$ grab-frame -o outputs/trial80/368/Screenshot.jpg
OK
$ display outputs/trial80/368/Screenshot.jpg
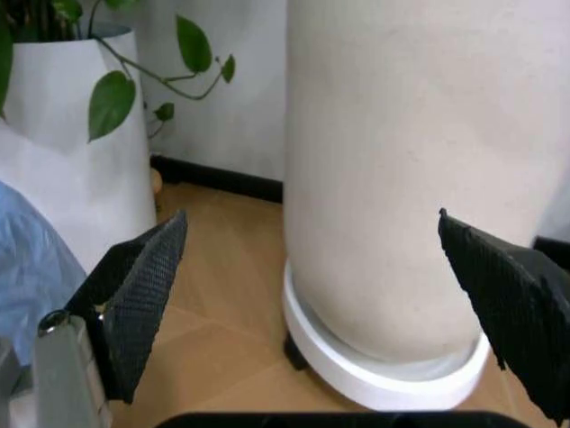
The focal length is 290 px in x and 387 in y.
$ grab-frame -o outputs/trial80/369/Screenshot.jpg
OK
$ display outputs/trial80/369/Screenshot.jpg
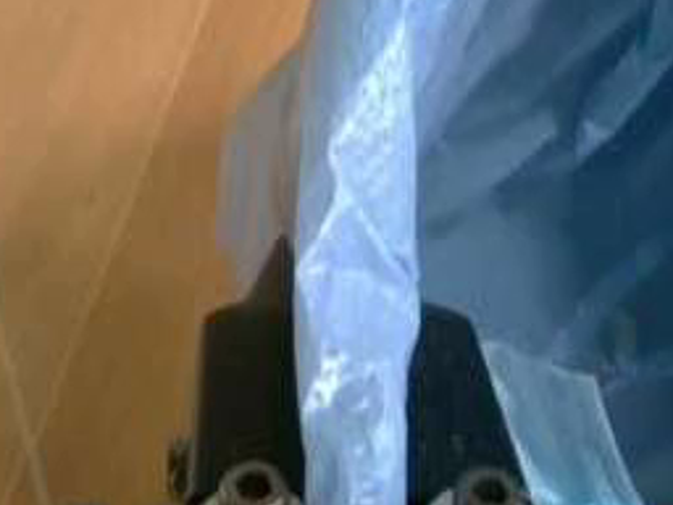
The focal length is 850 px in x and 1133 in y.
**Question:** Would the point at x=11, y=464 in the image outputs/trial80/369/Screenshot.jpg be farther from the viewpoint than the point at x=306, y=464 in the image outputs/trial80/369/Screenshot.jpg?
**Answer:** Yes.

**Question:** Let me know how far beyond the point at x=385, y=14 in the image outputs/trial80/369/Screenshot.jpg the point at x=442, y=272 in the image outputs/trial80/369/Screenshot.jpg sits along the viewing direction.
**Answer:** 0.142 m behind.

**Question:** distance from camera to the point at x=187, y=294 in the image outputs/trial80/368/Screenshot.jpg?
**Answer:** About 0.681 m from the camera.

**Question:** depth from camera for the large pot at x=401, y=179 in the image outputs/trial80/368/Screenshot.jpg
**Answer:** Roughly 0.305 m.

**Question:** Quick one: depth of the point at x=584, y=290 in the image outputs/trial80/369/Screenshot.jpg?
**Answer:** 0.249 m, roughly.

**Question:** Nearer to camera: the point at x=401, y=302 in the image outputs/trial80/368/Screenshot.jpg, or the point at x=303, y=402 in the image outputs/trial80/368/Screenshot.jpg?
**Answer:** the point at x=401, y=302 in the image outputs/trial80/368/Screenshot.jpg

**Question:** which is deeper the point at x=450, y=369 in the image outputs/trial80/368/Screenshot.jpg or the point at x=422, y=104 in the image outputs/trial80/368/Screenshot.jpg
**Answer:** The point at x=450, y=369 in the image outputs/trial80/368/Screenshot.jpg is deeper.

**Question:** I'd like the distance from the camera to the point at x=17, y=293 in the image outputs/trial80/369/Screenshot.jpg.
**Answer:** About 0.409 m from the camera.

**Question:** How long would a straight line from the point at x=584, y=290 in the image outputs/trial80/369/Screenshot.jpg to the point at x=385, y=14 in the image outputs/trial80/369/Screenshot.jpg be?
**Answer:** 0.163 m

